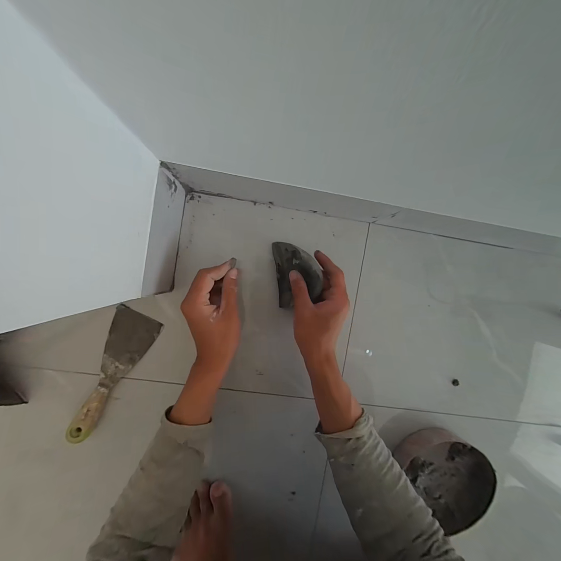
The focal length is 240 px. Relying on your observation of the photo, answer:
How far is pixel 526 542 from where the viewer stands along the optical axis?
0.72 meters

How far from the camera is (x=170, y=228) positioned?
32.1 cm

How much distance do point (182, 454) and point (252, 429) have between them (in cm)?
18.8

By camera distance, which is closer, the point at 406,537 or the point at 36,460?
the point at 406,537

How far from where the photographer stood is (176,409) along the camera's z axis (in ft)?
0.96

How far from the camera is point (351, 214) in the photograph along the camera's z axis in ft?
1.21

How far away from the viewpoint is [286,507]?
40.1cm

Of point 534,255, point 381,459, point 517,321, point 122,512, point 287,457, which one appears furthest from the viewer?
point 517,321

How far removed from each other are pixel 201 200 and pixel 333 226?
21.0 cm

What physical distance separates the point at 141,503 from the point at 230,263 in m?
0.28

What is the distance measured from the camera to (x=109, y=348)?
356 mm

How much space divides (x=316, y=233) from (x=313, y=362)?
0.20 metres

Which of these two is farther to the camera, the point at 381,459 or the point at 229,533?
the point at 229,533

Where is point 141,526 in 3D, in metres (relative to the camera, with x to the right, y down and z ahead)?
(-0.143, 0.254, 0.244)

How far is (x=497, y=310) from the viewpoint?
649mm

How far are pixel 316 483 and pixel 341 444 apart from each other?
183 mm

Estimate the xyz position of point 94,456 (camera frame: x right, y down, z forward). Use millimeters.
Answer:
(-319, 302, 405)

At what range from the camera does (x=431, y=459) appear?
1.404ft

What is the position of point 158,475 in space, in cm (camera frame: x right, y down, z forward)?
(-13.4, 21.5, 26.0)

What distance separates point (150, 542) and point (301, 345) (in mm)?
257

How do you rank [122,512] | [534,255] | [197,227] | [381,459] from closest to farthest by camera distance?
[122,512], [381,459], [197,227], [534,255]

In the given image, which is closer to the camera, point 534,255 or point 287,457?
point 287,457

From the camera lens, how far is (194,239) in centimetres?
36.6
